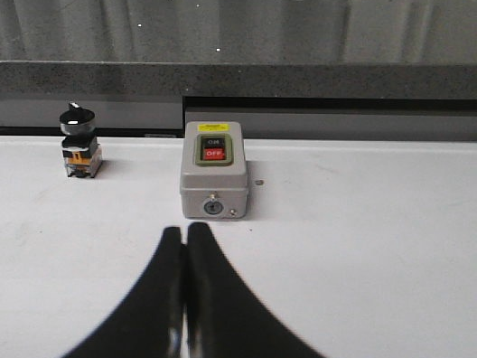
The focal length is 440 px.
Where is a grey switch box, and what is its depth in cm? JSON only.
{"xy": [215, 174], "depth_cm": 37.0}
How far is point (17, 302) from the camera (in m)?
0.320
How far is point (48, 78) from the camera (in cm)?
49.6
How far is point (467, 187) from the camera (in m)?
0.427
